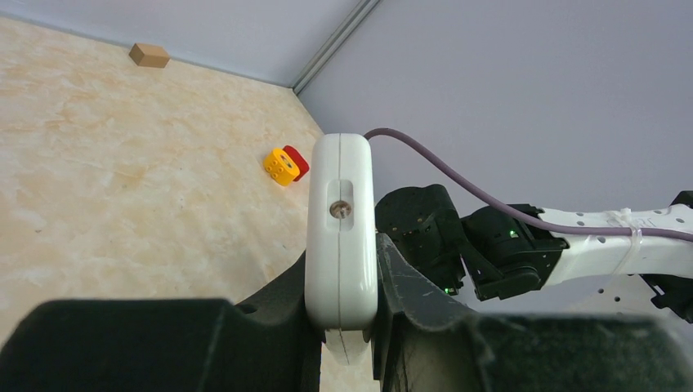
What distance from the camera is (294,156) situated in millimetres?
659

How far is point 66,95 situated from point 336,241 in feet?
1.629

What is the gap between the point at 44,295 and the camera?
0.285 meters

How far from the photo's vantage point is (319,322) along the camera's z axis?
0.082 m

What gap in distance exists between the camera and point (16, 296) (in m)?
0.272

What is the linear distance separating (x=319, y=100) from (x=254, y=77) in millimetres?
189

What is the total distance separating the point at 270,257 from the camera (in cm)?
49.6

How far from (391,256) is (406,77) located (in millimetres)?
807

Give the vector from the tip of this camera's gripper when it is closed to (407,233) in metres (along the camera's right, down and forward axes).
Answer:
(0.045, 0.012, 0.139)

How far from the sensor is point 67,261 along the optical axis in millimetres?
312

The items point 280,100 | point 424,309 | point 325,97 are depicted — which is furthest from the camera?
point 325,97

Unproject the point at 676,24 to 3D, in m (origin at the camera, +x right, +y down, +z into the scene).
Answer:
(0.574, -0.304, 0.621)

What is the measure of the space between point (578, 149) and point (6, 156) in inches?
34.41

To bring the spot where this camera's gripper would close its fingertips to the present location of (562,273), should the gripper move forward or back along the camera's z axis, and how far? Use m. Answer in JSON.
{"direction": "forward", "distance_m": 0.179}

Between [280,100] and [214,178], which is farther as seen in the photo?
[280,100]

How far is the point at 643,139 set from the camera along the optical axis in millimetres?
660

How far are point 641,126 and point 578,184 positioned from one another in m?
0.148

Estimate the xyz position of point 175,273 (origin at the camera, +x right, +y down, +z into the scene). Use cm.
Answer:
(-19.1, 8.3, 37.8)

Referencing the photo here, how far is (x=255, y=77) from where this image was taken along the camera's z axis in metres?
0.865

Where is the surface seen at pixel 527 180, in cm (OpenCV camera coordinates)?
(37.8, -3.3, 75.8)

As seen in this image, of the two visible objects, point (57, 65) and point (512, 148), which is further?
point (512, 148)

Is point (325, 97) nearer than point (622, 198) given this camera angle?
No

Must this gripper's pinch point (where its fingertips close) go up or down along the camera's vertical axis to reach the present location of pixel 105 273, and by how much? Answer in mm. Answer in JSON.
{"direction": "down", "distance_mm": 54}

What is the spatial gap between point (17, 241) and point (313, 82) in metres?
0.787

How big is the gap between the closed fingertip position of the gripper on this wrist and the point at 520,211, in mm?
252

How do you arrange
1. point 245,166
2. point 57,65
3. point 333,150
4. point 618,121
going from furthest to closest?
point 618,121 > point 245,166 > point 57,65 > point 333,150

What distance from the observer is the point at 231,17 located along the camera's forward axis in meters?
0.670
